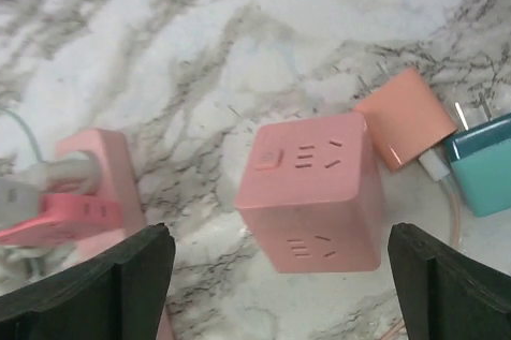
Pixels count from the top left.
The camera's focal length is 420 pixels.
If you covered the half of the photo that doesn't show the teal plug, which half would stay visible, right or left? right
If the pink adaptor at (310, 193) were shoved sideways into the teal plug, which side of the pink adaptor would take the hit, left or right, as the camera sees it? right
